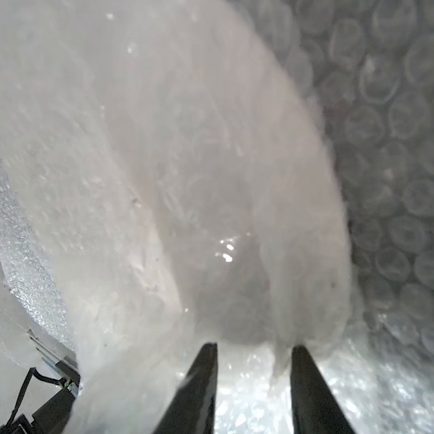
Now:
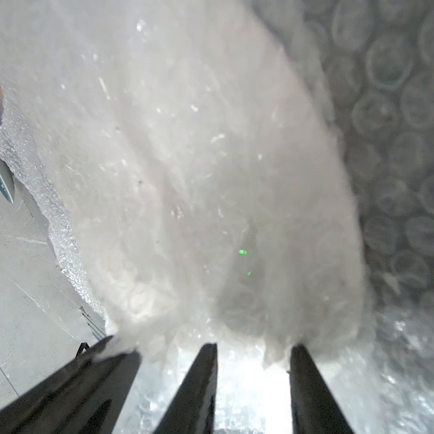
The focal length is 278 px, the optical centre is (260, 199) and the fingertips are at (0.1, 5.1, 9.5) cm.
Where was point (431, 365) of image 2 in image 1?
[409, 352]
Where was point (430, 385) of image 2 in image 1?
[407, 371]
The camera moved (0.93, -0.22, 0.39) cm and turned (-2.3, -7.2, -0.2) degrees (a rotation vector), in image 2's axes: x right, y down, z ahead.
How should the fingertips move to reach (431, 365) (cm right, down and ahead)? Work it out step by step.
In image 1: (409, 352)
Lens distortion: small
Without the rotation = (409, 352) rotated by (2.3, 7.2, 0.2) degrees = (453, 350)
Parallax in x = 453 - 431 = 22 px
Pixels from centre = 453 - 260 = 193 px
Depth = (focal length × move right - pixels from centre × move ahead) / parallax = (278 × 0.93 - 193 × 0.39) / 22 = (258.54 - 75.27) / 22 = 183.27 / 22 = 8.3 cm
Right of the camera ≈ 5.2 cm
Down from the camera ≈ 4.7 cm
Offset = (right, down, depth) - fingertips = (5.2, 4.7, 8.3) - (0.1, 5.1, 9.5) = (5.1, -0.4, -1.2) cm
Would closing now pinch that exact spot? no
